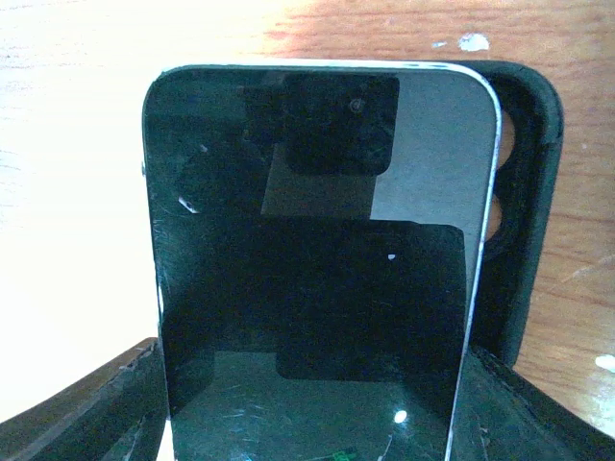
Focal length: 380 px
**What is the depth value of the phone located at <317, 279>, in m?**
I'd say 0.081 m.

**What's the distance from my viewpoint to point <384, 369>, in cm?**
I'd say 8.7 cm.

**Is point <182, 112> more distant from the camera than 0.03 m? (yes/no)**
yes

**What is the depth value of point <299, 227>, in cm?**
Point <299, 227> sits about 7.8 cm away.

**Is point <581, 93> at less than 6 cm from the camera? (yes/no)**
no

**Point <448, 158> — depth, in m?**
I'd estimate 0.075 m.

